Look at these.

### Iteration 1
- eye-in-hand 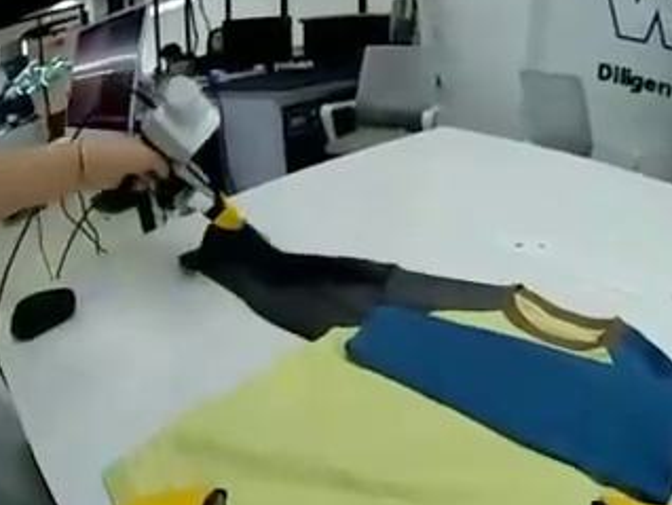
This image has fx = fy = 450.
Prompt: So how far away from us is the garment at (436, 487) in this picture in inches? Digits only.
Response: 10.3

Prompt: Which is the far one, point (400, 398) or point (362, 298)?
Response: point (362, 298)

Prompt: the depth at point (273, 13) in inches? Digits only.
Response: 159.8

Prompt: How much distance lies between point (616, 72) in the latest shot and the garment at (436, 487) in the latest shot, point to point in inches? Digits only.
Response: 104.7


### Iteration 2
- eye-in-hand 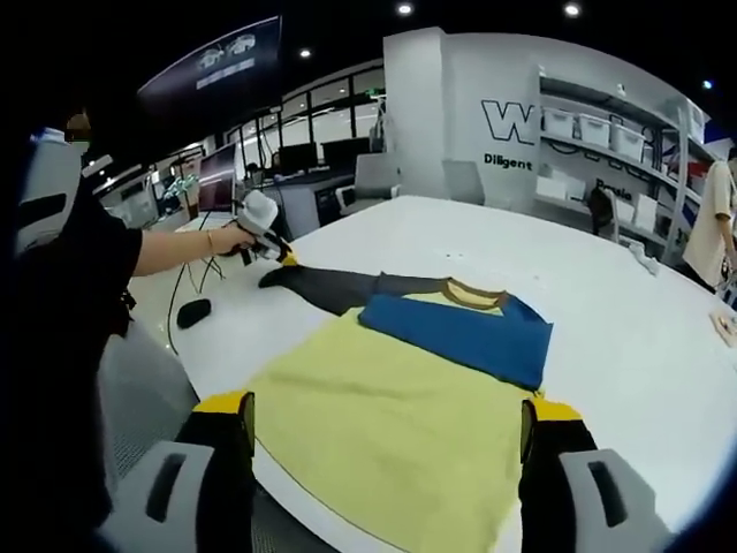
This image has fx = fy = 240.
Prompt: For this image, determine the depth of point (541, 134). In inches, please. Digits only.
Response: 51.4

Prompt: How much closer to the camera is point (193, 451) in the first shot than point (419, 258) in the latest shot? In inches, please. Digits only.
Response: 11.2

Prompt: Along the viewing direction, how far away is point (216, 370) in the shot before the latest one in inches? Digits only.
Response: 15.2


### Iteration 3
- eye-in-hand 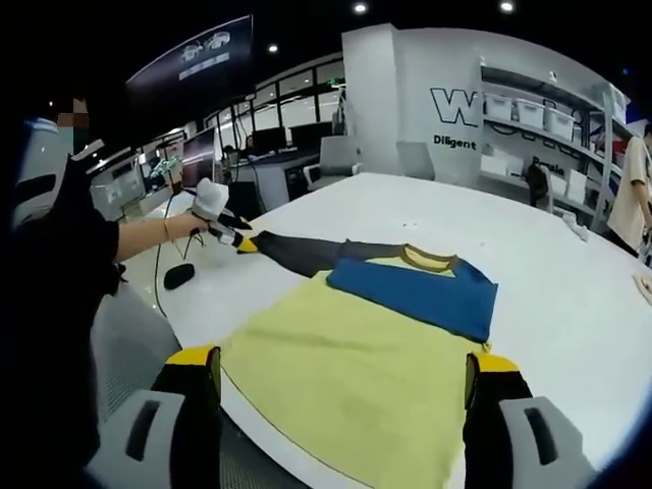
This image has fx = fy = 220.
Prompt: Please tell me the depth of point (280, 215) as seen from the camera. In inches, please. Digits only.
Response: 28.5

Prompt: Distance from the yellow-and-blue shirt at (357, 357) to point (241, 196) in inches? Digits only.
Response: 103.8

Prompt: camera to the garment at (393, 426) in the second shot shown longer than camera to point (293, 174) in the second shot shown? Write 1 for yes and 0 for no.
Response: 0

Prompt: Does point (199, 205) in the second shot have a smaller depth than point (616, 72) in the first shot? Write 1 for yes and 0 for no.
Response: 1

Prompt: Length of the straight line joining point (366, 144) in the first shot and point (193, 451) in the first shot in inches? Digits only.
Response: 78.0

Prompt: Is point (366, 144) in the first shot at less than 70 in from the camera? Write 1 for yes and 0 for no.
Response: 0

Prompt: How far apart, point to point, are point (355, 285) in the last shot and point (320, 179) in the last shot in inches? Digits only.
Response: 82.9

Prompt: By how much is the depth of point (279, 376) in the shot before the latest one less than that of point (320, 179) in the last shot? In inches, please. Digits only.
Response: 77.6

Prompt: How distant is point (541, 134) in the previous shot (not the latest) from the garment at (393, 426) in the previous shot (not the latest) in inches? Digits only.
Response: 83.6

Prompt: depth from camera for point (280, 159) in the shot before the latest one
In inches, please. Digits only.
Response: 92.4

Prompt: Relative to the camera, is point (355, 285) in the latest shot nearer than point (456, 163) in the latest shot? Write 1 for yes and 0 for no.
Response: 1

